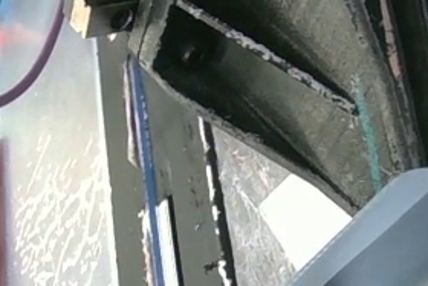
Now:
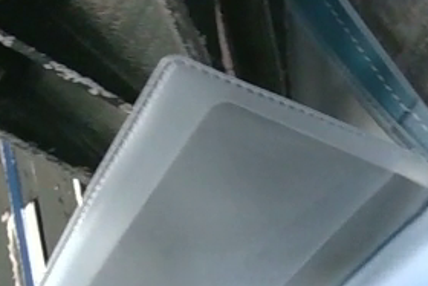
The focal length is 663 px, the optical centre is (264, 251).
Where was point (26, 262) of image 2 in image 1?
[158, 253]
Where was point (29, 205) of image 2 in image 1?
[163, 202]
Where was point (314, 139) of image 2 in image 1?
moved
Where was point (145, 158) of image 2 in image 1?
moved
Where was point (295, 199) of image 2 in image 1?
moved
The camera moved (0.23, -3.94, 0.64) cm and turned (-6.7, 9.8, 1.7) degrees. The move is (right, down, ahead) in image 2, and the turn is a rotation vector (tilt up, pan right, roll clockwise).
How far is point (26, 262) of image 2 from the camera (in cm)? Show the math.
In image 1: (158, 253)
Lens distortion: small
Without the rotation = (158, 253) rotated by (6.7, -9.8, -1.7) degrees = (35, 178)
Parallax in y = 178 - 262 = -84 px
Pixels from centre = 178 - 251 = -73 px
Depth = (focal length * move down - pixels from centre * move ahead) / parallax = (663 * (-3.94) - (-73) * 0.64) / (-84) = (-2612.22 - (-46.72)) / (-84) = -2565.5 / (-84) = 30.5 cm
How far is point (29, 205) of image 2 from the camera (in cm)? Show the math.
In image 1: (163, 202)
Lens distortion: small
Without the rotation = (163, 202) rotated by (6.7, -9.8, -1.7) degrees = (37, 124)
Parallax in y = 124 - 205 = -81 px
Pixels from centre = 124 - 251 = -127 px
Depth = (focal length * move down - pixels from centre * move ahead) / parallax = (663 * (-3.94) - (-127) * 0.64) / (-81) = (-2612.22 - (-81.28)) / (-81) = -2530.94 / (-81) = 31.2 cm
